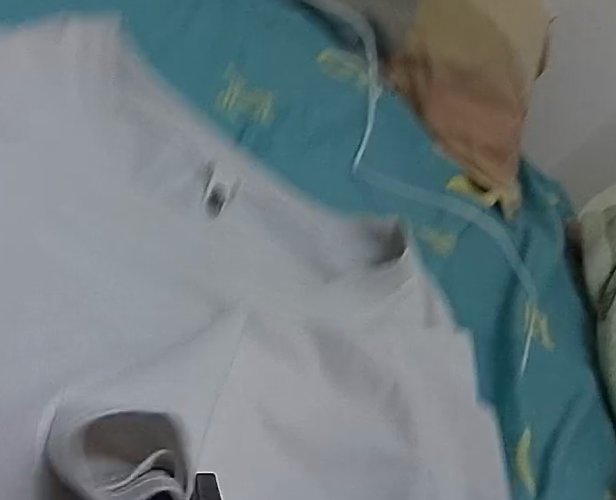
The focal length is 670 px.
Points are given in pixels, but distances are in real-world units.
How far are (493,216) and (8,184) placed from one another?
0.545 metres

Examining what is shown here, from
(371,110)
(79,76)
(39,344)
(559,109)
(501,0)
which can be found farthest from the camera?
(559,109)

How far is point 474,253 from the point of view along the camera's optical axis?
55.5 centimetres

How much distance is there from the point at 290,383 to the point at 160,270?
66mm

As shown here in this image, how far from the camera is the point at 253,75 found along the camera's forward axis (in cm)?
44.9

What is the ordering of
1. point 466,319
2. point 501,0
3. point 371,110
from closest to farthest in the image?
point 466,319 → point 371,110 → point 501,0

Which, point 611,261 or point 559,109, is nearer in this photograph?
point 611,261

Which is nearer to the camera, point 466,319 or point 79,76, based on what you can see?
point 79,76

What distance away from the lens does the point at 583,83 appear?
1.143m

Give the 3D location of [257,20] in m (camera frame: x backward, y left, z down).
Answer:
(-0.533, 0.036, -0.193)

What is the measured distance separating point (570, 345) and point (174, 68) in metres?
0.442

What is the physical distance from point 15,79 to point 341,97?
0.330 metres

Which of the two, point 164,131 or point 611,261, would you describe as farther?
point 611,261

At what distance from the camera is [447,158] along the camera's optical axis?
2.214 feet

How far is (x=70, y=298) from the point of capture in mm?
207

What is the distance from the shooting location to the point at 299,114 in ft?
1.504

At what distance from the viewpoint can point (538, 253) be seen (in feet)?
2.251

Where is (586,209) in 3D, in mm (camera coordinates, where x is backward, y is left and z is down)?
(-822, -368, -60)

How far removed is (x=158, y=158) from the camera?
29.6 cm

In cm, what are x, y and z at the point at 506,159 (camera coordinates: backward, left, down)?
(-77.7, -24.1, -11.2)

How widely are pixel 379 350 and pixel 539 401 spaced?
0.842 feet

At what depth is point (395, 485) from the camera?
0.790 ft

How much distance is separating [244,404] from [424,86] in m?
0.570
